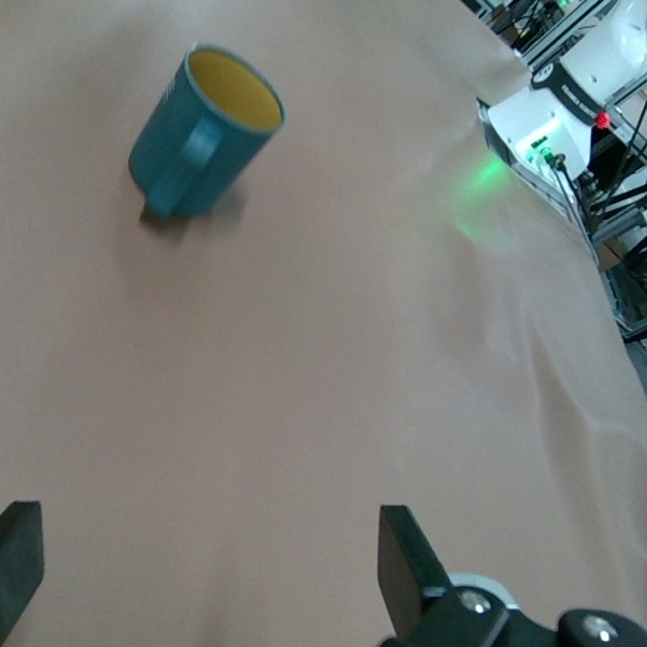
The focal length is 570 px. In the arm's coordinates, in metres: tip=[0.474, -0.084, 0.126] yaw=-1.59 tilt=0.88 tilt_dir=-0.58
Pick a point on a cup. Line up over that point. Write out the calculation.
Cup: at (192, 124)
Spot straight below the gripper: (66, 586)
Gap right in the picture ≈ 0.015 m
Gap up in the picture ≈ 0.261 m
Picture right, in the arm's axes = (cos(yaw), sin(yaw)) = (cos(-1.59), sin(-1.59)) = (-0.019, -1.000)
Picture up, in the arm's axes = (-sin(yaw), cos(yaw)) = (1.000, -0.019)
Move = gap right · picture right + gap up · picture up = 0.015 · (-0.019, -1.000) + 0.261 · (1.000, -0.019) = (0.261, -0.020) m
Goal = tip + move = (0.474, -0.084) + (0.261, -0.020) = (0.735, -0.104) m
Distance to move = √(0.261² + (-0.020)²) = 0.262 m
Already lined up (within 0.02 m)? 0.262 ≥ 0.02, so no
